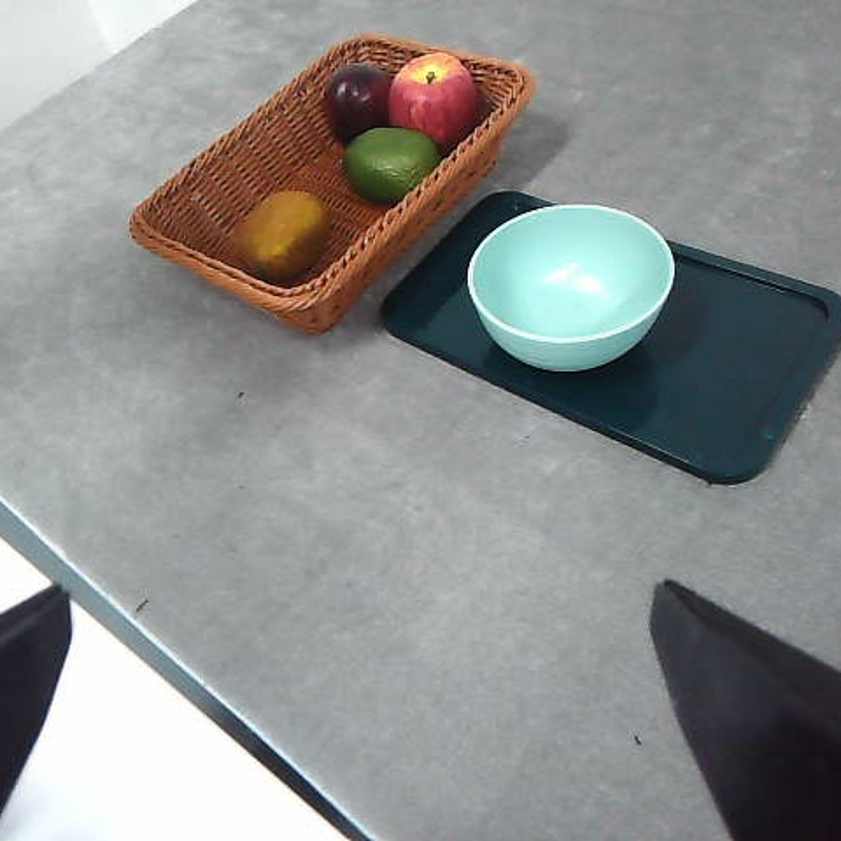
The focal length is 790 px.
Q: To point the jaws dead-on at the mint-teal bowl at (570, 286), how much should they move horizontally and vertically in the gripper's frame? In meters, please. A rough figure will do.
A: It's 0.14 m to the right and 0.04 m down in the gripper's frame.
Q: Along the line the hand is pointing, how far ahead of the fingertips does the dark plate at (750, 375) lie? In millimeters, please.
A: Looks like 344 mm.
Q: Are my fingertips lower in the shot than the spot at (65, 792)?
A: No.
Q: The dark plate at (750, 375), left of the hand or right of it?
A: Easy: right.
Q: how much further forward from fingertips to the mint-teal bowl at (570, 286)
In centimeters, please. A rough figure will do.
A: About 42 cm along the axis.
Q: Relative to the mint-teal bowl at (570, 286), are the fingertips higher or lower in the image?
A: In the image, the fingertips appear lower than the mint-teal bowl at (570, 286).
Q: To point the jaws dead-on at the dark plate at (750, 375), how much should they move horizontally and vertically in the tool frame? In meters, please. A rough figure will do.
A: Aligning the claw with the dark plate at (750, 375) in gripper coordinates takes 0.23 m to the right and 0.08 m down.
